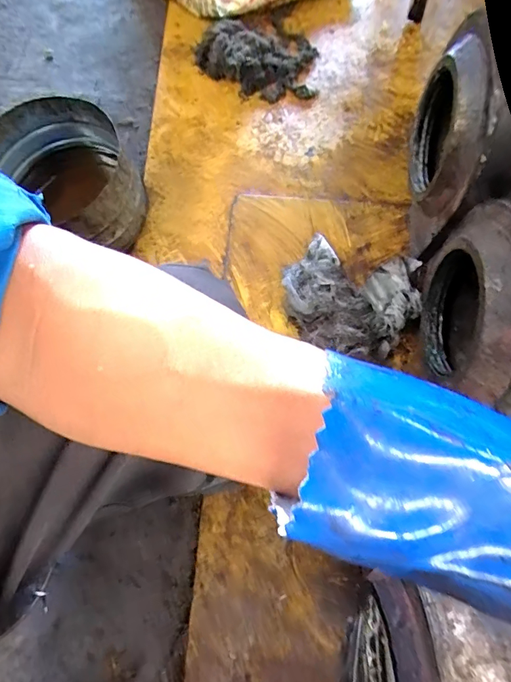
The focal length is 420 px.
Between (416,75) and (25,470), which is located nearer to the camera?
(25,470)

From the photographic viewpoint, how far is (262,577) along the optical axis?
64.6cm

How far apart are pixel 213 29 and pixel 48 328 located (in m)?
1.005

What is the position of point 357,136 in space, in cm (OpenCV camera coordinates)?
(21.3, -42.4, 87.0)

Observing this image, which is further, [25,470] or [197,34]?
[197,34]

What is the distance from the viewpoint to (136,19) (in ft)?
3.055

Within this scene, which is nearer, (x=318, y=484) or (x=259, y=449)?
(x=318, y=484)

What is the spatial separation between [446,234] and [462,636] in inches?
20.25

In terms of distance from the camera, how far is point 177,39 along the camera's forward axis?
98.0 centimetres

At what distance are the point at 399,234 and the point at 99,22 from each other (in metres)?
0.761

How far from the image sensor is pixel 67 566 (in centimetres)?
64.1

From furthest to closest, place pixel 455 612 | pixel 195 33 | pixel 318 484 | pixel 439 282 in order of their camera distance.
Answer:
pixel 195 33 → pixel 439 282 → pixel 455 612 → pixel 318 484

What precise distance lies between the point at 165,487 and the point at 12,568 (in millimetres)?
144

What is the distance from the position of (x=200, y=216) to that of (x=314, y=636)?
74.4 cm

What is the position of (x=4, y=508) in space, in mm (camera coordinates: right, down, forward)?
(-188, 125, 312)

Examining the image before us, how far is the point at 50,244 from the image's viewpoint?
0.654ft

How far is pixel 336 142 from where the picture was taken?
86.5 centimetres

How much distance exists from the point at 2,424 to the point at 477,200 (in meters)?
0.599

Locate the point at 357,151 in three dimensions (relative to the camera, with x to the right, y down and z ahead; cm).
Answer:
(20.9, -38.7, 85.5)

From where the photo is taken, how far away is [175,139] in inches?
33.34

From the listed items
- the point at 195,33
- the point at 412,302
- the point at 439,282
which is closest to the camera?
the point at 439,282

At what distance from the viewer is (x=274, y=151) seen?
33.81 inches

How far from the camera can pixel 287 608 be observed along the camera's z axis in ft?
2.116
